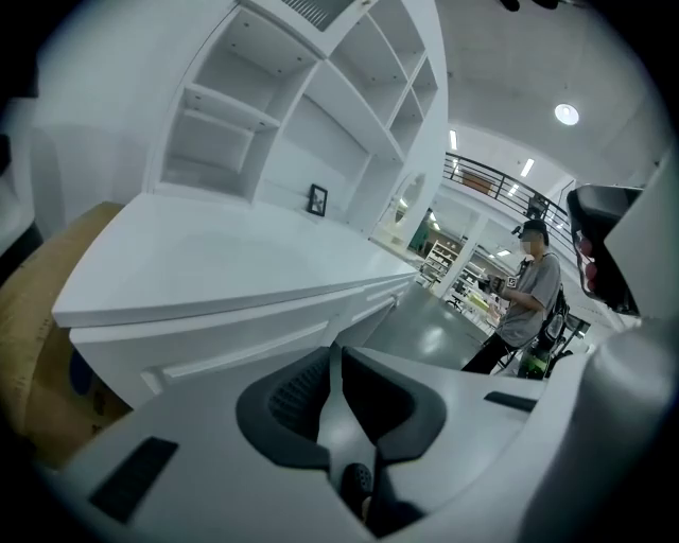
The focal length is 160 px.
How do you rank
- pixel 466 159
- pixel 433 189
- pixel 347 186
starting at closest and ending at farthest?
1. pixel 347 186
2. pixel 433 189
3. pixel 466 159

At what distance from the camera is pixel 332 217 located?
102.2 centimetres

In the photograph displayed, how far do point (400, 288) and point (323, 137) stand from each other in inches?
32.06

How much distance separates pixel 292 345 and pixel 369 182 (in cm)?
104.0

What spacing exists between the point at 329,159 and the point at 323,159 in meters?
0.044

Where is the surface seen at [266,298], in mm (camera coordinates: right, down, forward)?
(-73, 31, 157)

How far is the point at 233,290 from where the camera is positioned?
0.438 feet

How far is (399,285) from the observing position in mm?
601

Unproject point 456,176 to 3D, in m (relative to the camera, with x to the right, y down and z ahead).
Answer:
(3.311, -2.566, 3.488)

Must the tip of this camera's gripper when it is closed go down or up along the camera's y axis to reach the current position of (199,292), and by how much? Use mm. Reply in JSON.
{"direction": "up", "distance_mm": 34}

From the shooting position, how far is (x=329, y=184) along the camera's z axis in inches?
33.87

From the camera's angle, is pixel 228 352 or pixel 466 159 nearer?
pixel 228 352

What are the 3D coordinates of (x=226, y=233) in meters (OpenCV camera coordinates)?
(-0.175, -0.055, 0.222)

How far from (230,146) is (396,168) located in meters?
0.872

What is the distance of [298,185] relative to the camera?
736 millimetres

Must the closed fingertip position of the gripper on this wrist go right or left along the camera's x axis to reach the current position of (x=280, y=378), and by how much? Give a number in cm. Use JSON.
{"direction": "left", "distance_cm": 3.4}

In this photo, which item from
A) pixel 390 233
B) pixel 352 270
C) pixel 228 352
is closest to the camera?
pixel 228 352

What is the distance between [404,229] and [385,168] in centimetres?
118.2

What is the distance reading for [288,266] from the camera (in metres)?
0.221

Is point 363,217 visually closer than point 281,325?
No

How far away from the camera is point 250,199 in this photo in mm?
422

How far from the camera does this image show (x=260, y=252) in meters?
0.219

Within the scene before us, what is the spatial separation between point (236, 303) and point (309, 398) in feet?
0.343

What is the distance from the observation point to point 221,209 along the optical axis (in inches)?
12.27

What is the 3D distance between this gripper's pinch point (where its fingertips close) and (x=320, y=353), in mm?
25

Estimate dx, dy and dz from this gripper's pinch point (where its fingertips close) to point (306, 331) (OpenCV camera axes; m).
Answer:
(-0.057, 0.045, 0.130)

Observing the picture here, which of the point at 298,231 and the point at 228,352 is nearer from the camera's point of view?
the point at 228,352
